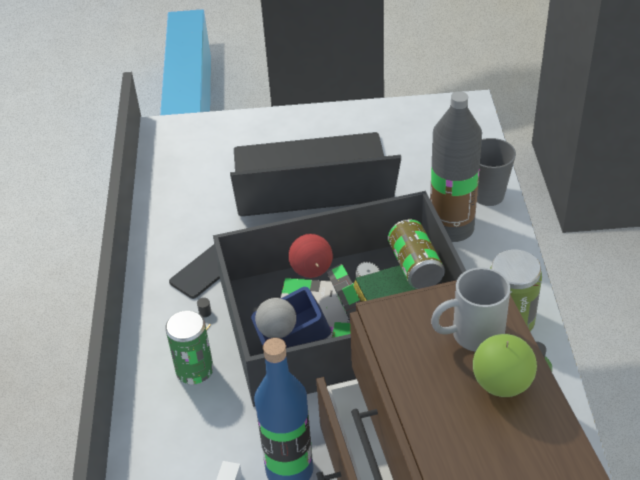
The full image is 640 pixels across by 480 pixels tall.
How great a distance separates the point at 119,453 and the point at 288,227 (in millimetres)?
496

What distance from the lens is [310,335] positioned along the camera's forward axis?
1691 millimetres

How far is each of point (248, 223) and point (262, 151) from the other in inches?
8.23

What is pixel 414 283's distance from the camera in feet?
5.714

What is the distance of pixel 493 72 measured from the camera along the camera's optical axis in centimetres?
369.3

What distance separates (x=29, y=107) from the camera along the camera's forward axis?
367.4cm

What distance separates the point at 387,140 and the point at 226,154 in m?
0.345

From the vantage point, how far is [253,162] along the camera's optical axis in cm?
211.9

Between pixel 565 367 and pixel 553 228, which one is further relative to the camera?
pixel 553 228

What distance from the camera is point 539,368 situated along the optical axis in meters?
1.374

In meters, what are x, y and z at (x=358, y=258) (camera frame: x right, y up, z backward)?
(0.073, -0.035, -1.917)

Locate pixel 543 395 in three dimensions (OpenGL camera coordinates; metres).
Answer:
(0.296, -0.206, -1.342)

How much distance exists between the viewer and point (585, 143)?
2.837 metres

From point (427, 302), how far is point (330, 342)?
0.720ft

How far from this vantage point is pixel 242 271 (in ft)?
6.172

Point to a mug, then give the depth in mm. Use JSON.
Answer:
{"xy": [476, 317], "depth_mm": 1352}

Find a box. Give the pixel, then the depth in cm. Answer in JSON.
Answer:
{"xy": [344, 289], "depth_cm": 168.1}

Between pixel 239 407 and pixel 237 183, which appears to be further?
pixel 237 183

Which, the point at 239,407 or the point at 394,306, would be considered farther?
the point at 239,407
